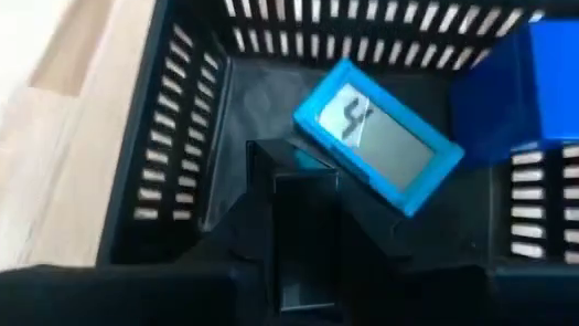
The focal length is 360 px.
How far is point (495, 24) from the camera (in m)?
0.124
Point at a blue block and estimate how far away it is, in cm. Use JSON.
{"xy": [524, 98], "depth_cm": 10.2}
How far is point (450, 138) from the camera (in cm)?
15.2
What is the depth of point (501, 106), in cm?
11.5
